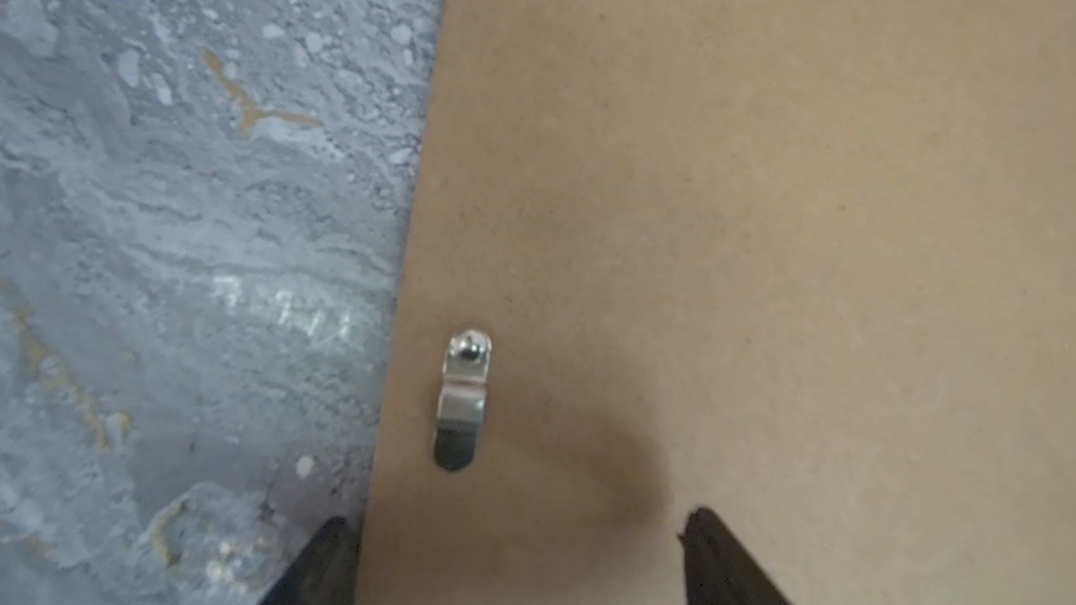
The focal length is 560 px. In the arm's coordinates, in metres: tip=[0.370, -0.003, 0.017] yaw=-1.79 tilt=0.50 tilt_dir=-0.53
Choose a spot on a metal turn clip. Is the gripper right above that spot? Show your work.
Metal turn clip: pixel (462, 399)
Going straight down, the gripper lands at: (511, 531)
Error right in the image ≈ -0.008 m
Error up in the image ≈ 0.022 m
Image right, in the arm's axes = (cos(yaw), sin(yaw)) = (cos(-1.79), sin(-1.79)) = (-0.217, -0.976)
Image up, in the arm's axes = (-sin(yaw), cos(yaw)) = (0.976, -0.217)
Move = error right × image right + error up × image up = -0.008 × (-0.217, -0.976) + 0.022 × (0.976, -0.217) = (0.023, 0.003) m
New position = tip + move = (0.370, -0.003) + (0.023, 0.003) = (0.393, 0.000) m
Distance to move = √(0.023² + 0.003²) = 0.023 m
Lined up (within 0.02 m)? 0.023 ≥ 0.02, so no
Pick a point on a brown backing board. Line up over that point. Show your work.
Brown backing board: pixel (863, 144)
Going straight down, the gripper lands at: (511, 531)
Error right in the image ≈ 0.067 m
Error up in the image ≈ 0.064 m
Image right, in the arm's axes = (cos(yaw), sin(yaw)) = (cos(-1.79), sin(-1.79)) = (-0.217, -0.976)
Image up, in the arm's axes = (-sin(yaw), cos(yaw)) = (0.976, -0.217)
Move = error right × image right + error up × image up = 0.067 × (-0.217, -0.976) + 0.064 × (0.976, -0.217) = (0.048, -0.079) m
New position = tip + move = (0.370, -0.003) + (0.048, -0.079) = (0.418, -0.082) m
Distance to move = √(0.048² + (-0.079)²) = 0.092 m
Lined up already (within 0.02 m)? 0.092 ≥ 0.02, so no
